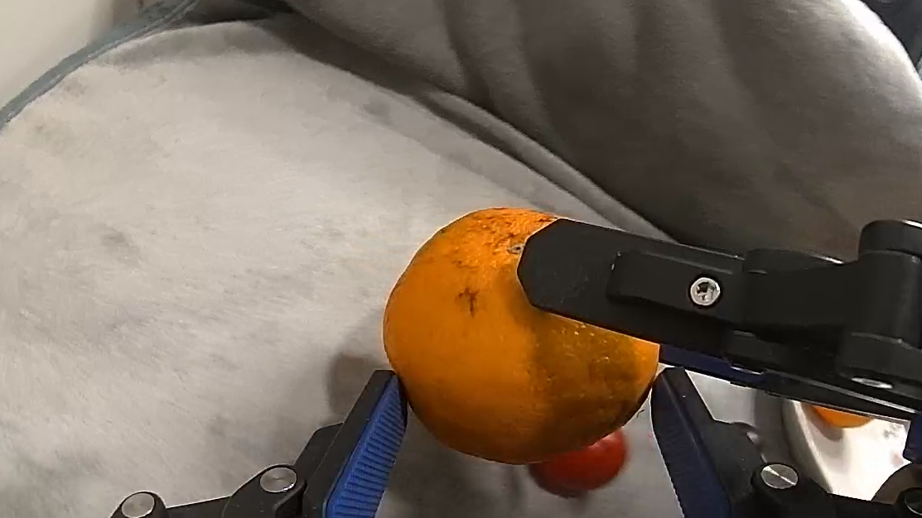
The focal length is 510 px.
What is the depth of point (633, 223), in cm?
31.7
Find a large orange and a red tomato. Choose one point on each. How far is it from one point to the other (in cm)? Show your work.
Large orange: at (507, 381), depth: about 10.3 cm
Red tomato: at (590, 467), depth: about 16.3 cm
Offset across the image: about 5.5 cm
Depth offset = 16.3 - 10.3 = 6.0 cm
Straight-line distance = sqrt(offset across the image^2 + depth offset^2) = sqrt(5.5^2 + 6.0^2) = 8.1 cm
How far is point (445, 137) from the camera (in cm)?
26.6
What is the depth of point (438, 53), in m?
0.26
